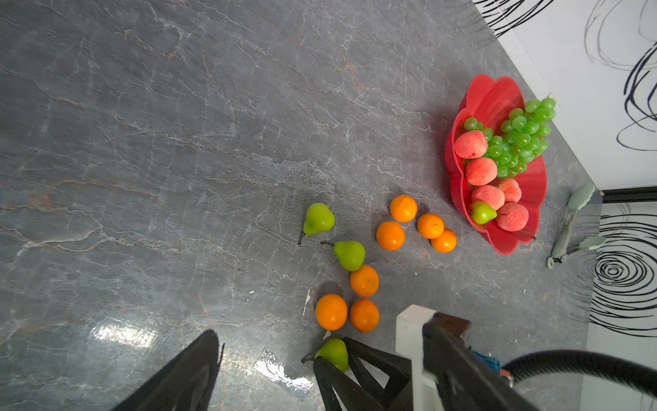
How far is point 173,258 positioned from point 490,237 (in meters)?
0.401

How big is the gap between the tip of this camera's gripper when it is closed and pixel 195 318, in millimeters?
160

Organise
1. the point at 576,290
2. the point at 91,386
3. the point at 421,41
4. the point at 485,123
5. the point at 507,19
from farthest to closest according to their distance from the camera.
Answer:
the point at 576,290
the point at 507,19
the point at 485,123
the point at 421,41
the point at 91,386

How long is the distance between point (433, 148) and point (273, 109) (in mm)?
242

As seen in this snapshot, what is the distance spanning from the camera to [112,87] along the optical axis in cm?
18.1

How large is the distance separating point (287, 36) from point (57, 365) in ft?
1.070

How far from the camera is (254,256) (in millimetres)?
224

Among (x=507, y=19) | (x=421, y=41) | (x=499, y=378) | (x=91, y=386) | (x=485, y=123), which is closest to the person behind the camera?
(x=499, y=378)

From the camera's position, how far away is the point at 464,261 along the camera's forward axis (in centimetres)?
37.2

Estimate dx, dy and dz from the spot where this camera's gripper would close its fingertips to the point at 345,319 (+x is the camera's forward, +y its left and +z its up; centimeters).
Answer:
(14.1, -2.0, -5.7)

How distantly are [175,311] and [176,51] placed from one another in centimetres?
21.0

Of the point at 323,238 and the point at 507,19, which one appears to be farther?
the point at 507,19

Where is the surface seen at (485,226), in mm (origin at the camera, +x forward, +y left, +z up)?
(364, -253, -27)

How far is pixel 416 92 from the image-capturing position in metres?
0.336

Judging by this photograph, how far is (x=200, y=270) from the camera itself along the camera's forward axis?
0.203 metres

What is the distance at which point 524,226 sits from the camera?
1.162 ft

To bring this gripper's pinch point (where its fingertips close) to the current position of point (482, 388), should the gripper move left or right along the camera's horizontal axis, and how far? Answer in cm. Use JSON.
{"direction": "right", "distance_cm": 4.5}

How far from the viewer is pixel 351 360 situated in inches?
9.94

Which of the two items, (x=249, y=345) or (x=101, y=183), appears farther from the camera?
(x=249, y=345)

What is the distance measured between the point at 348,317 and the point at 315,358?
2.10 inches

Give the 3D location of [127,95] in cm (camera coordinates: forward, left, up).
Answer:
(18.5, 16.0, 8.5)

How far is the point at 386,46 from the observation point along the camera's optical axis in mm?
313

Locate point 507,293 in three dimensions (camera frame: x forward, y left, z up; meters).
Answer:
(0.424, -0.336, -0.148)

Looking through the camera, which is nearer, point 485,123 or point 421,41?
point 421,41

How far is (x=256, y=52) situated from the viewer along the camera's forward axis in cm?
23.3

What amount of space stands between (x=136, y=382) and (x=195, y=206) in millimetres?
136

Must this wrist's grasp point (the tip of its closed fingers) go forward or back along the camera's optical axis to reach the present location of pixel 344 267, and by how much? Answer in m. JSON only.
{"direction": "forward", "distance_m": 0.155}
